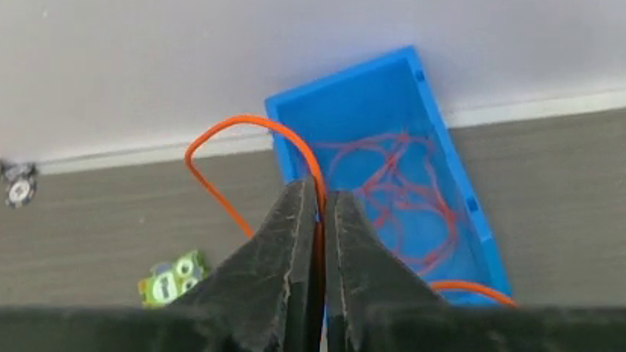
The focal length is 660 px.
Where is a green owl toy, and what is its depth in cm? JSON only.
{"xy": [175, 276], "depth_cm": 66.2}
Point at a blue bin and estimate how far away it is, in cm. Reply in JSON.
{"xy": [367, 102], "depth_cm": 65.0}
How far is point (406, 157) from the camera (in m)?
0.680
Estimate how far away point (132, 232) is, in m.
0.724
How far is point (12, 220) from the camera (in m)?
0.771
